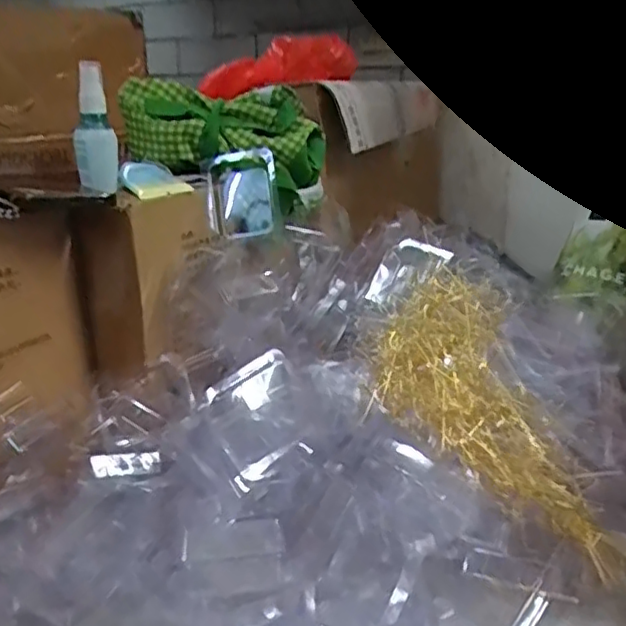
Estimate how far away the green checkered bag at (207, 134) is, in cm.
68.2
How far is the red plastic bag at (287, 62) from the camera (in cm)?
78.7
